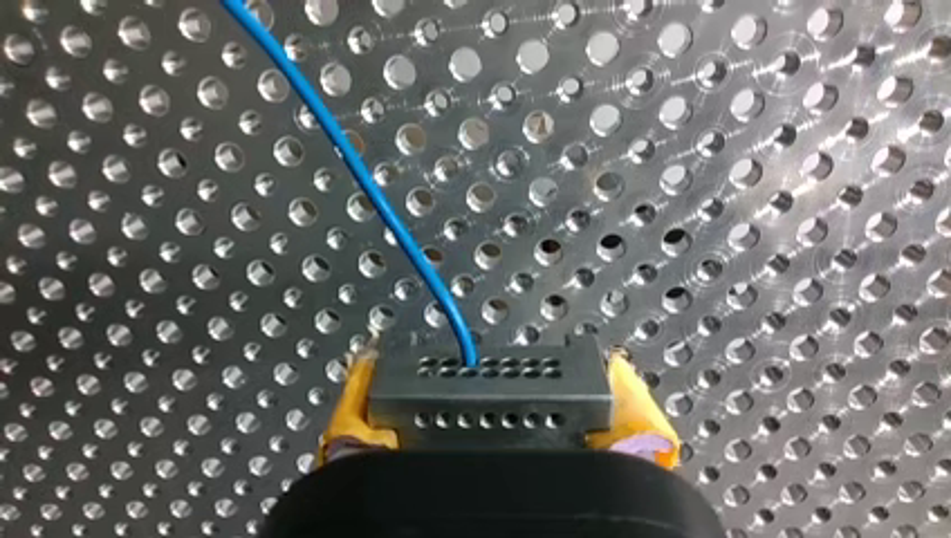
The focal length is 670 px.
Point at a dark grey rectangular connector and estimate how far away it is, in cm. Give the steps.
Location: (523, 402)
Edges: (370, 404), (608, 392)
Apparent span = √((608 - 370)² + (404 - 392)²) = 238 px
Actual span ≈ 4.4 cm
Distance from the camera = focal length · actual span / apparent span = 670 · 4.4 / 238 = 12.4 cm
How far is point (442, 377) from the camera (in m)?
0.13
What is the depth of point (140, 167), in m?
0.22
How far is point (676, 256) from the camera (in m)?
0.22
